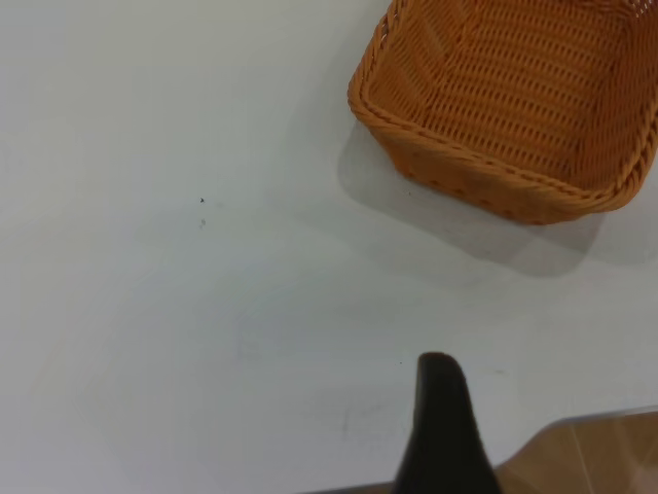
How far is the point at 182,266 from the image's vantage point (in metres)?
0.469

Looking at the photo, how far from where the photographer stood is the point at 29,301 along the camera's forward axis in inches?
18.19

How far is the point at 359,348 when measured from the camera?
1.422 ft

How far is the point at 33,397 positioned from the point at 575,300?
0.377 metres

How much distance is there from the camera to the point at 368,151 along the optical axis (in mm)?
511

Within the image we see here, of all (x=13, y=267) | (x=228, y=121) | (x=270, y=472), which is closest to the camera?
(x=270, y=472)

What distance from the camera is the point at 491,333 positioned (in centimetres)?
43.5

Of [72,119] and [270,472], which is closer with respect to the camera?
[270,472]

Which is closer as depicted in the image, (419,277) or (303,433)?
(303,433)

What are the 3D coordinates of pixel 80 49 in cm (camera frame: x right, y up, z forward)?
(-23.1, 18.5, 57.6)

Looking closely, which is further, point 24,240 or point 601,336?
point 24,240

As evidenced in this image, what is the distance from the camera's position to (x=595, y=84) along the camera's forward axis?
51.3 cm

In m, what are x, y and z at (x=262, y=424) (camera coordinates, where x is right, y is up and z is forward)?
(-0.048, -0.111, 0.413)

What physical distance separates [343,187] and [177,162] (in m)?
0.138

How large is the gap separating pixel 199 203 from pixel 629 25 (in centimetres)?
37.2

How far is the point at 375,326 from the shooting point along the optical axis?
440mm

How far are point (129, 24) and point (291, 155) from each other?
21.8 cm

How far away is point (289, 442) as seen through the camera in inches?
16.04

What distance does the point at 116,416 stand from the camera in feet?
1.378

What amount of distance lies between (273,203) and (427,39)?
178 millimetres

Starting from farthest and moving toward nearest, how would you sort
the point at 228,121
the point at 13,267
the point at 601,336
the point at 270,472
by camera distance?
the point at 228,121
the point at 13,267
the point at 601,336
the point at 270,472

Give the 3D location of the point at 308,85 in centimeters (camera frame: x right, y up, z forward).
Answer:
(-2.4, 14.6, 54.7)

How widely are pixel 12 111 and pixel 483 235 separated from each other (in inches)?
16.07
